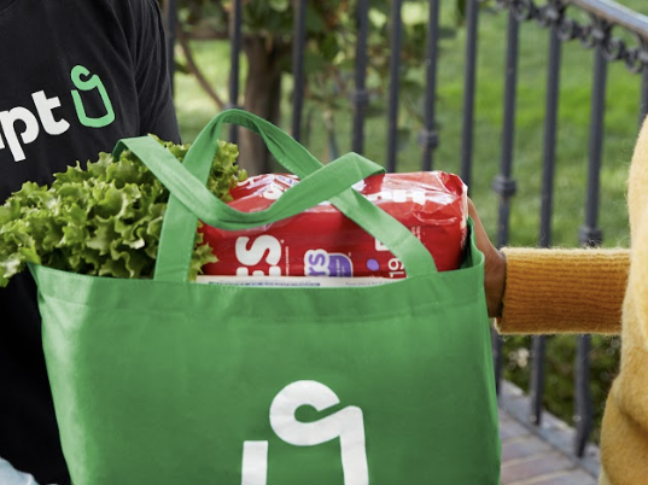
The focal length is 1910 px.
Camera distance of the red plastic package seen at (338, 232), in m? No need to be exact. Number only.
1.6

